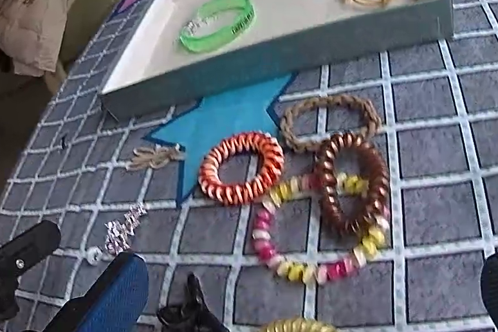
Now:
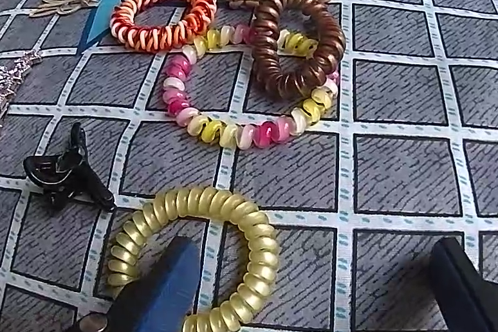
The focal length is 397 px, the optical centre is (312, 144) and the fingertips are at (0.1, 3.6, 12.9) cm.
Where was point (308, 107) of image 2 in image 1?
[366, 244]
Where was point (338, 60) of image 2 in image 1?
[388, 193]
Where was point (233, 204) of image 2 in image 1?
[317, 329]
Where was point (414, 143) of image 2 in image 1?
[454, 259]
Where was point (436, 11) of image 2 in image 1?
[469, 120]
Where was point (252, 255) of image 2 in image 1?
out of view
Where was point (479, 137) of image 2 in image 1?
out of view
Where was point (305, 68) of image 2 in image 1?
[360, 213]
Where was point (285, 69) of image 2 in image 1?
[345, 214]
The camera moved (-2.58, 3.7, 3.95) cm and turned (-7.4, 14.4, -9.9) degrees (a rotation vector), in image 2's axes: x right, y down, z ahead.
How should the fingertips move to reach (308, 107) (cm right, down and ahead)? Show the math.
Match in image 1: (366, 244)
Lens distortion: small
Without the rotation = (366, 244) rotated by (7.4, -14.4, 9.9) degrees = (253, 190)
Shift in y = 190 - 107 = 83 px
Pixels from centre = 190 - 144 = 46 px
Depth = (focal length × move down - pixels from centre × move ahead) / shift = (397 × 3.7 - 46 × 3.95) / 83 = (1468.9 - 181.7) / 83 = 1287.2 / 83 = 15.5 cm
Right of the camera = (x - centre x) × depth / focal length = (308 - 312) × 15.5 / 397 = -0.2 cm
Down from the camera = (y - centre y) × depth / focal length = (107 - 144) × 15.5 / 397 = -1.4 cm
Offset = (right, down, depth) - fingertips = (-0.2, -1.4, 15.5) - (0.1, 3.6, 12.9) = (-0.3, -5.0, 2.6) cm
Between the fingers? no
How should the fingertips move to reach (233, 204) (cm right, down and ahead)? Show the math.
Match in image 1: (317, 329)
Lens distortion: too large to triangulate
Depth by eye ≈ 12.5 cm
Right of the camera ≈ -2.6 cm
Down from the camera ≈ 2.0 cm
Offset = (right, down, depth) - fingertips = (-2.6, 2.0, 12.5) - (0.1, 3.6, 12.9) = (-2.7, -1.6, -0.4) cm
Between the fingers? maybe
